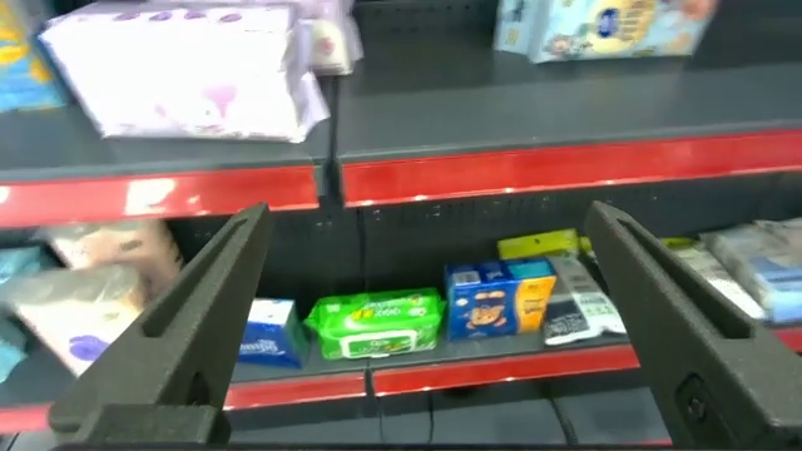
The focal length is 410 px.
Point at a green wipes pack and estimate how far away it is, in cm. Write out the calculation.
Position in the image: (376, 323)
Edges: (313, 329), (443, 320)
Size in pixels = sqrt((443 - 313)^2 + (329 - 320)^2) = 130 px
True size ≈ 19.9 cm
Distance from the camera = focal length * true size / size in pixels = 410 * 19.9 / 130 = 62.8 cm
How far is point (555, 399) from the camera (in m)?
1.008
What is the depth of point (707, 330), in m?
0.079
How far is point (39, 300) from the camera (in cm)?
65.8
